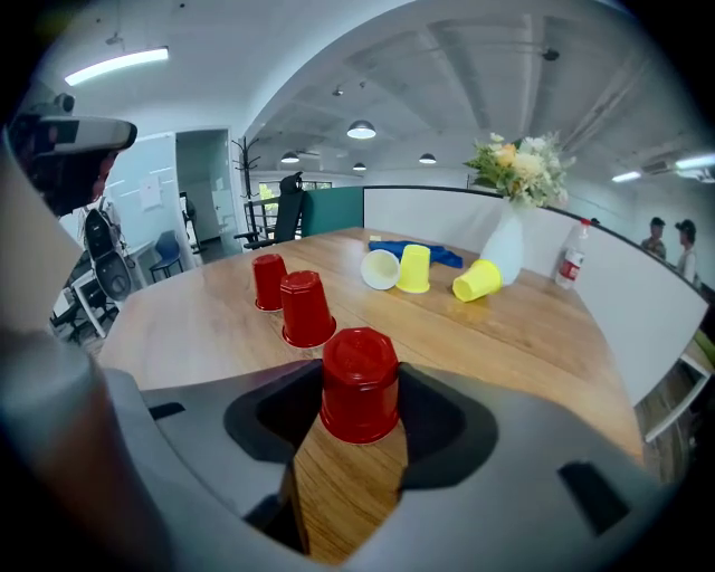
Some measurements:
[request] Given point column 287, row 134 and point column 473, row 231, return the one closer to the camera.
[reply] Point column 473, row 231.
[request] Depth comparison between point column 229, row 269 and point column 485, row 275: which is farther?
[reply] Point column 229, row 269.
[request] please estimate depth for point column 343, row 428
[reply] About 3.7 in.
[request] Looking at this photo, is point column 371, row 365 farther from the camera than point column 402, row 304? (Y/N)
[reply] N.
